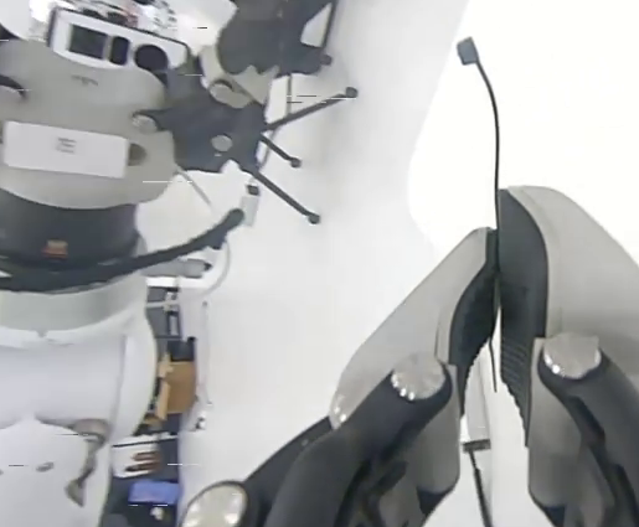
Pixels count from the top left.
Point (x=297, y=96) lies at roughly 316.3 cm from the camera.
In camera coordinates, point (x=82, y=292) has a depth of 31.5 cm.
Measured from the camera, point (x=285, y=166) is 333.3 cm away.
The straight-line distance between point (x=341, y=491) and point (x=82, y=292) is 26.5 cm.
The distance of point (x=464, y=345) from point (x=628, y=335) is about 3.0 cm.
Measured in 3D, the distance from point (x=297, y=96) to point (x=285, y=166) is 40.9 cm.
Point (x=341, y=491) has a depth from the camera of 7.4 cm.
